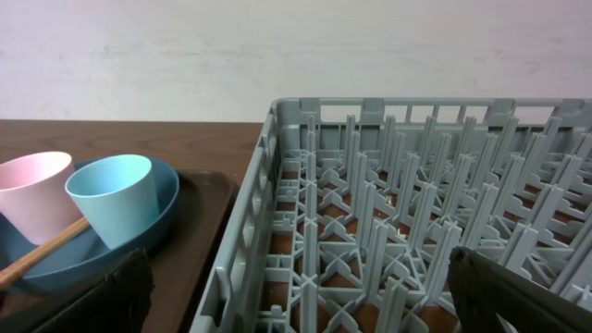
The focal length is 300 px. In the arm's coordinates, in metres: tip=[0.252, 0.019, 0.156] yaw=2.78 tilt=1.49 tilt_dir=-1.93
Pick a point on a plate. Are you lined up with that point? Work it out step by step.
Plate: at (50, 281)
Going straight down, the gripper lands: below the picture
Error right in the picture ≈ -0.207 m
Error up in the picture ≈ 0.100 m
Picture right, in the arm's axes = (cos(yaw), sin(yaw)) = (cos(2.78), sin(2.78)) = (-0.935, 0.354)
Picture up, in the arm's axes = (-sin(yaw), cos(yaw)) = (-0.354, -0.935)
Move = error right * picture right + error up * picture up = -0.207 * (-0.935, 0.354) + 0.100 * (-0.354, -0.935) = (0.158, -0.167) m
New position = tip + move = (0.252, 0.019) + (0.158, -0.167) = (0.410, -0.148) m
Distance to move = sqrt(0.158^2 + (-0.167)^2) = 0.230 m
Lined up (within 0.02 m)? 0.230 >= 0.02, so no
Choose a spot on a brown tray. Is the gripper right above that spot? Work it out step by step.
Brown tray: at (181, 257)
Going straight down, the gripper lands: below the picture
Error right in the picture ≈ -0.128 m
Error up in the picture ≈ 0.164 m
Picture right, in the arm's axes = (cos(yaw), sin(yaw)) = (cos(2.78), sin(2.78)) = (-0.935, 0.354)
Picture up, in the arm's axes = (-sin(yaw), cos(yaw)) = (-0.354, -0.935)
Move = error right * picture right + error up * picture up = -0.128 * (-0.935, 0.354) + 0.164 * (-0.354, -0.935) = (0.062, -0.199) m
New position = tip + move = (0.252, 0.019) + (0.062, -0.199) = (0.314, -0.180) m
Distance to move = sqrt(0.062^2 + (-0.199)^2) = 0.208 m
Lined up (within 0.02 m)? 0.208 >= 0.02, so no
